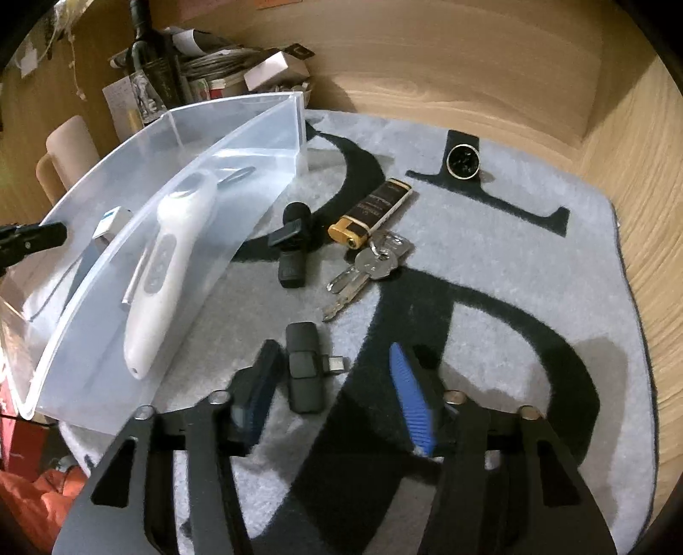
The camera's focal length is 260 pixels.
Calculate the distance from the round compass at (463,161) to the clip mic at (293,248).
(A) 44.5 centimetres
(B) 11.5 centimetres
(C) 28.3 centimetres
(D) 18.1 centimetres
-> D
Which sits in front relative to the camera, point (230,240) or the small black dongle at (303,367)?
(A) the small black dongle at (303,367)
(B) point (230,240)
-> A
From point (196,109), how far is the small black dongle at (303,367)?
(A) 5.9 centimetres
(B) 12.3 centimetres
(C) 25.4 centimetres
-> C
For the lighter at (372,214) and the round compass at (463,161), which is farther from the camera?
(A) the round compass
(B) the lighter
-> A
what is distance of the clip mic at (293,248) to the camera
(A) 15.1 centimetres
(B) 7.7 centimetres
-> A
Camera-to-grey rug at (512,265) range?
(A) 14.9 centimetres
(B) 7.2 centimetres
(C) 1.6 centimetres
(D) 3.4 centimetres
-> A
